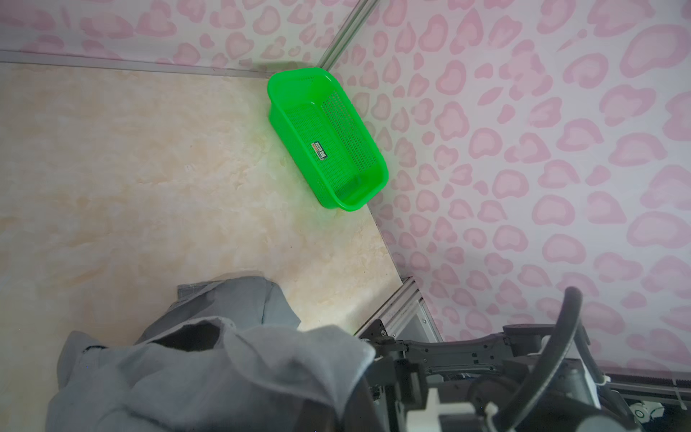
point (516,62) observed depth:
507 millimetres
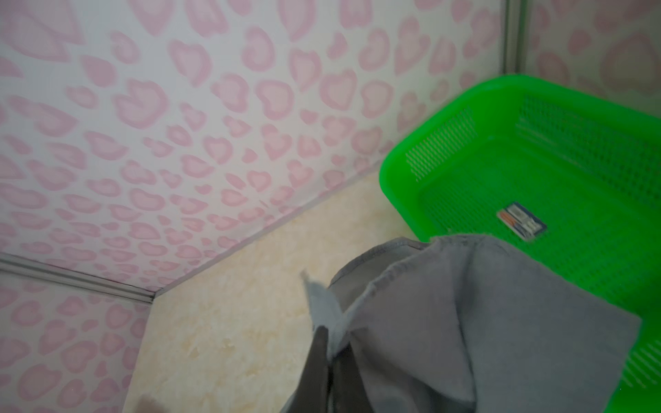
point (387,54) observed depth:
405 millimetres
